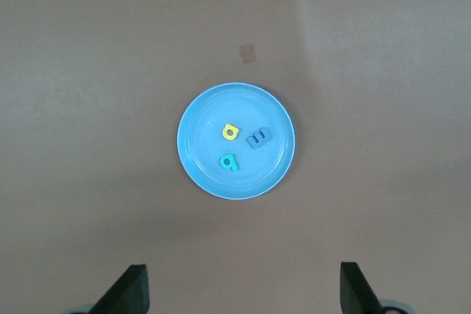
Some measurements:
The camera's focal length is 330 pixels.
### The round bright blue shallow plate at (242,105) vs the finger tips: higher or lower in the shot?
higher

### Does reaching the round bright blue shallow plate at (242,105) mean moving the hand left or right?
left

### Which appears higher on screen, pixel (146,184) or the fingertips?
pixel (146,184)

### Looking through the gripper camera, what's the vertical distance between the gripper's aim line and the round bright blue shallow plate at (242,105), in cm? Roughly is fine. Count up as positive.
+10

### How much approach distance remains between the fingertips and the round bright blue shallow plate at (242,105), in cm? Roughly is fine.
40

